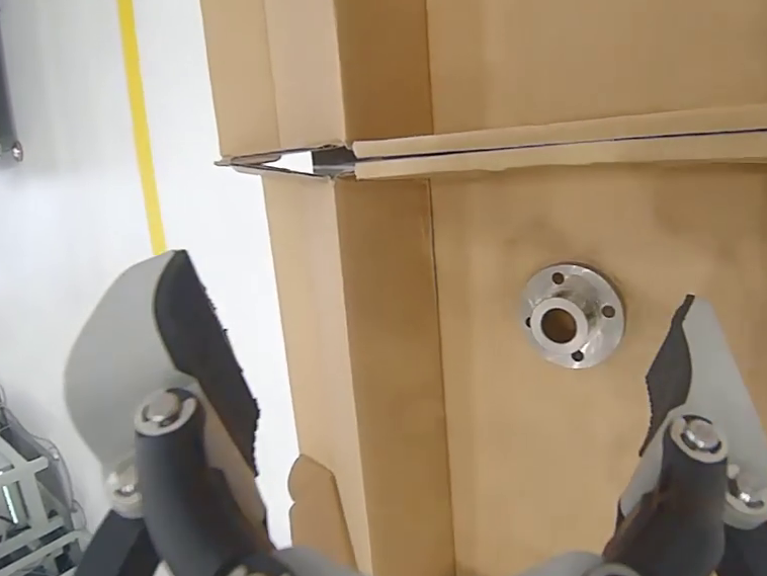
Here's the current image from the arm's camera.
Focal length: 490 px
Prompt: Could a parallel gripper set to 10 cm close around the silver metal flange at 571,310?
A: Yes
B: No
Response: A

Prompt: What's the z-distance of the silver metal flange at 571,310 from the camera?
A: 23.4 cm
B: 13.8 cm
Response: A

